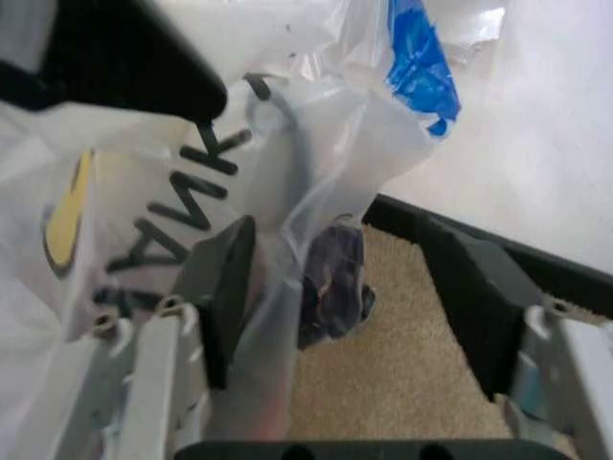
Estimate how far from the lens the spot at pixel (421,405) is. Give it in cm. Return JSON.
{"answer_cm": 35.4}
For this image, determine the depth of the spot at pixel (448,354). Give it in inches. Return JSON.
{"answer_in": 15.1}
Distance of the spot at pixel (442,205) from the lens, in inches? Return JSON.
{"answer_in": 16.1}
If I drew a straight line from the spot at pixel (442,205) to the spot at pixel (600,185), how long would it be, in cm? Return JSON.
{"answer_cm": 15.4}
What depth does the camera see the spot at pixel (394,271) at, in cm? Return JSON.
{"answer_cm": 44.4}
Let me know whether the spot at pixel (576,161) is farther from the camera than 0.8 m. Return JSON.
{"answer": false}
